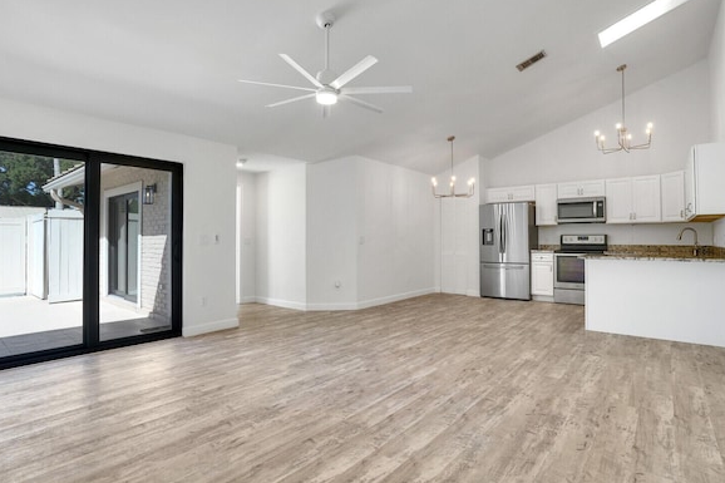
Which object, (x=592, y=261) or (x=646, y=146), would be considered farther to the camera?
(x=646, y=146)

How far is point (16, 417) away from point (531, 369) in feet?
12.9

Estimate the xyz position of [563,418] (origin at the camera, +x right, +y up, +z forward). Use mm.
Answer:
(1294, -1138, 2547)

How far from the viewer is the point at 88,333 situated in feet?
13.6

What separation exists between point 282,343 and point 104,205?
2.54 meters

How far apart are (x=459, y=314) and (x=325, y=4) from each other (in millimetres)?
4683

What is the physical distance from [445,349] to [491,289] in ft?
13.5

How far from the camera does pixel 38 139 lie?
3.79 m

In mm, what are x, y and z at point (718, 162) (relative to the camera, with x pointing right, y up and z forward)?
(3770, 838, 4226)

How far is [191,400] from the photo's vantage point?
285cm

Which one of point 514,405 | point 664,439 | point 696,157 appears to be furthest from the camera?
point 696,157

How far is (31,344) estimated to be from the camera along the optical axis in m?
3.91

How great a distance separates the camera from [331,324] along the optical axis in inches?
218

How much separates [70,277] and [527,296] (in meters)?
7.14

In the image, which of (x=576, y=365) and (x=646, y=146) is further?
(x=646, y=146)

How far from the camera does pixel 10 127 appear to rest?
3625 mm

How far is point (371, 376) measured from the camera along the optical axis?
11.0 feet

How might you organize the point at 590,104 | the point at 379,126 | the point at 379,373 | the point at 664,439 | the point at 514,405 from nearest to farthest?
1. the point at 664,439
2. the point at 514,405
3. the point at 379,373
4. the point at 379,126
5. the point at 590,104

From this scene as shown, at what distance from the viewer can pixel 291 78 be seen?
3.98m

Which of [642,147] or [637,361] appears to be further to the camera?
[642,147]

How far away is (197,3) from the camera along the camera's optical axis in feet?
9.35

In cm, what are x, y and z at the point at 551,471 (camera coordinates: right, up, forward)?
(94, -114, 196)

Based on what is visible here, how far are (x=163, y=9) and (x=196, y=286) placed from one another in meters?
3.22
